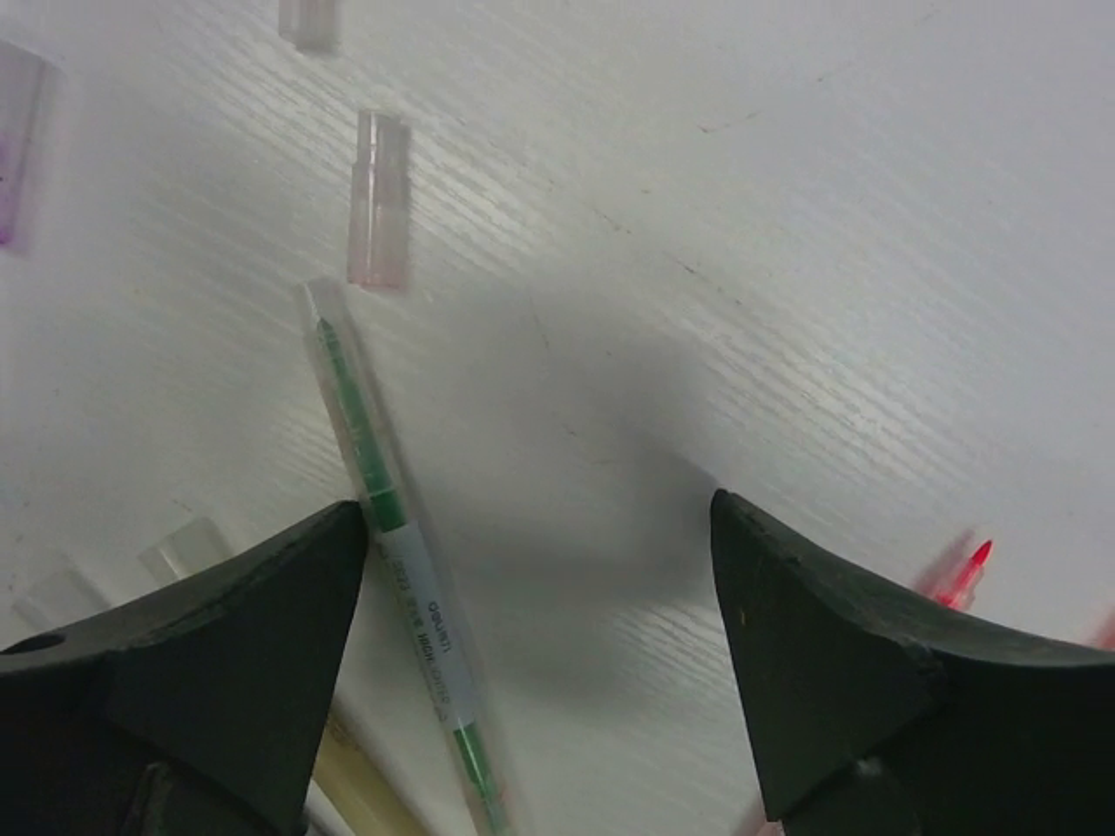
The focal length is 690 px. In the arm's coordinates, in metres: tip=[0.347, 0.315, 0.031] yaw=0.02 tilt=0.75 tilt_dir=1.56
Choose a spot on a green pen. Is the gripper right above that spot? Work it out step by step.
Green pen: pixel (345, 384)
Spot straight below the gripper: (536, 509)
Offset right in the picture ≈ -0.039 m
Offset up in the picture ≈ 0.028 m
Picture right, in the arm's axes = (cos(yaw), sin(yaw)) = (cos(0.02), sin(0.02)) = (1.000, 0.020)
Picture up, in the arm's axes = (-sin(yaw), cos(yaw)) = (-0.020, 1.000)
Move = offset right * picture right + offset up * picture up = -0.039 * (1.000, 0.020) + 0.028 * (-0.020, 1.000) = (-0.040, 0.027) m
New position = tip + move = (0.347, 0.315) + (-0.040, 0.027) = (0.307, 0.342) m
Distance to move = sqrt((-0.040)^2 + 0.027^2) = 0.048 m
Lined up (within 0.02 m)? 0.048 >= 0.02, so no
